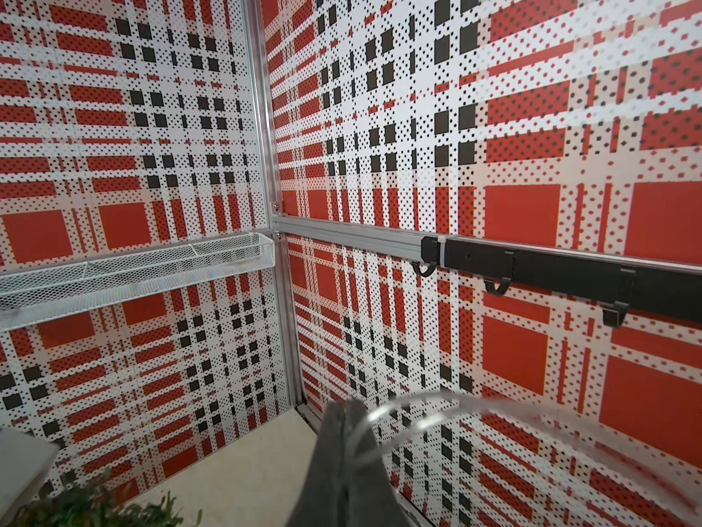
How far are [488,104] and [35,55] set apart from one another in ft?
2.12

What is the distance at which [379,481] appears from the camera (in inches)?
2.60

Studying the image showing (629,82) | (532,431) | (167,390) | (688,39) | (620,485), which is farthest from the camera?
(167,390)

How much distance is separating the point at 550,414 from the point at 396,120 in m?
0.37

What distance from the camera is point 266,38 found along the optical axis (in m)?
0.59

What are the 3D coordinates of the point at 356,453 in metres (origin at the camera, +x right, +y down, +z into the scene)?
(0.001, 0.044, 0.074)

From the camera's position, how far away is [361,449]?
7.5cm

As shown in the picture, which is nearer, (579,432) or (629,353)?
(629,353)

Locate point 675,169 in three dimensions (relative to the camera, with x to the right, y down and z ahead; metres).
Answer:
(0.230, -0.062, 0.214)

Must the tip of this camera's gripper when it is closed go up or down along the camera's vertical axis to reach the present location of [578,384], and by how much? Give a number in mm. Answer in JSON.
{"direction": "down", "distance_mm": 63}

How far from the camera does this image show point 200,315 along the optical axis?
2.095 ft

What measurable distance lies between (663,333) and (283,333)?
68.0cm

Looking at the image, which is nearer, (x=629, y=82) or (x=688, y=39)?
(x=688, y=39)

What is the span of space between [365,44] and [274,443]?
73.4 centimetres

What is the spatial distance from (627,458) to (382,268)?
32.5 centimetres

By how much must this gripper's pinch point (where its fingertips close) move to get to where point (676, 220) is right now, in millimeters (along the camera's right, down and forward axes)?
(239, -79, 125)

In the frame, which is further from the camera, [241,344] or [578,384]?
[241,344]

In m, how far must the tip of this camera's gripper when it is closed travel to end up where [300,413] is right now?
0.74

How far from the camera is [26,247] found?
1.480 ft

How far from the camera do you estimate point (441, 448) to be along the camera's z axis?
47.8 cm

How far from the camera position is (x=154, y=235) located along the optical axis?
560 mm

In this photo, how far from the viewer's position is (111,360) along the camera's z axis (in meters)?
0.55

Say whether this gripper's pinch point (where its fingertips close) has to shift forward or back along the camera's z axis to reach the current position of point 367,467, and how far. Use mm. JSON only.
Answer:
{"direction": "back", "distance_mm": 26}

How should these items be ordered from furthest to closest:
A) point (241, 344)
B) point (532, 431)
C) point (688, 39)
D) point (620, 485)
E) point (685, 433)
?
1. point (241, 344)
2. point (532, 431)
3. point (620, 485)
4. point (685, 433)
5. point (688, 39)

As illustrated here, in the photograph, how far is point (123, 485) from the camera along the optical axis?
23.31 inches

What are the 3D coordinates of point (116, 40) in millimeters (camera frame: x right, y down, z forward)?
(-398, -352, 480)

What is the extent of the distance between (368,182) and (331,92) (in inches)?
6.07
